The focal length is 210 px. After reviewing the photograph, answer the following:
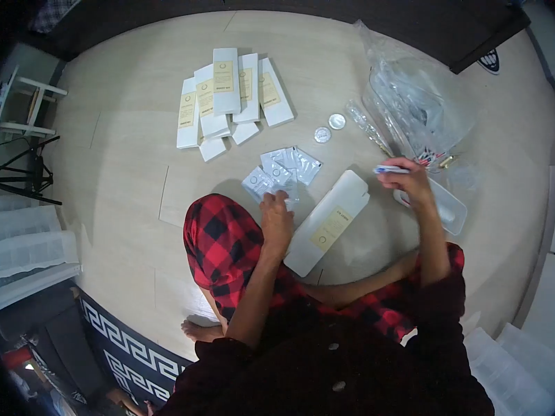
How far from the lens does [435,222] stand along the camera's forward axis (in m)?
0.273

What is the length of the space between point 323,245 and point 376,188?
0.190 metres

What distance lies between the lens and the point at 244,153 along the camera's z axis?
0.492 meters

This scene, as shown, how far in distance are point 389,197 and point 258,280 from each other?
1.187 ft

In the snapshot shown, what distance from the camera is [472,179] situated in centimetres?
38.9

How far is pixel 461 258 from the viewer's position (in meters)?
0.350

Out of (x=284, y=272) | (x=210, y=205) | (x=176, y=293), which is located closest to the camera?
(x=210, y=205)

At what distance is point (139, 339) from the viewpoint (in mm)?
573

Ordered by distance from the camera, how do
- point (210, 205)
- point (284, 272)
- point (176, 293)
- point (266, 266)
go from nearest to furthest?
point (266, 266), point (210, 205), point (284, 272), point (176, 293)

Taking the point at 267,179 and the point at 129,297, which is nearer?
the point at 267,179

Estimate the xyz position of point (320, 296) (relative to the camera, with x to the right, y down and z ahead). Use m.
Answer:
(0.090, 0.190, 0.422)

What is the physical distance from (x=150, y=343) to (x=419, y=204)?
0.920 metres

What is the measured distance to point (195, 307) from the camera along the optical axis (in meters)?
0.536

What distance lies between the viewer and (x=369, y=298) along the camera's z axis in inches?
15.50

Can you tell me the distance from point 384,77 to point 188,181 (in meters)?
0.522

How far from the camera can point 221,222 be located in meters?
0.408

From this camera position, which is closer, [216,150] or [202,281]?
[202,281]

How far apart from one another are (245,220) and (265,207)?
0.190ft

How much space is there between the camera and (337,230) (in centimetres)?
45.1

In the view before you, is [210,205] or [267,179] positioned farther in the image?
[267,179]

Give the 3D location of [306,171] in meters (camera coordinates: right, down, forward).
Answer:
(0.064, -0.083, 0.475)

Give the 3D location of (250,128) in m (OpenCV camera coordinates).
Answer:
(-0.064, -0.184, 0.469)

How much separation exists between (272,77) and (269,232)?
1.214ft
